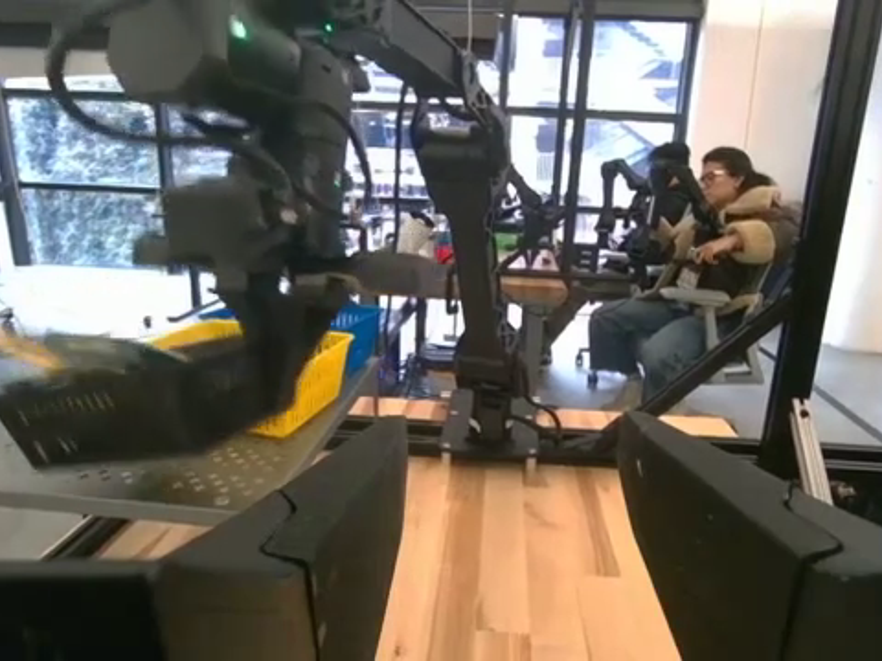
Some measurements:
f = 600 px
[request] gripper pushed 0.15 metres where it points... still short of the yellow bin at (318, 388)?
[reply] Yes
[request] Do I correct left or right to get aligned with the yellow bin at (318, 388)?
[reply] Left
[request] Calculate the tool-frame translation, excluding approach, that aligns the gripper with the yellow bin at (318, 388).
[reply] Left by 0.133 metres; down by 0.152 metres
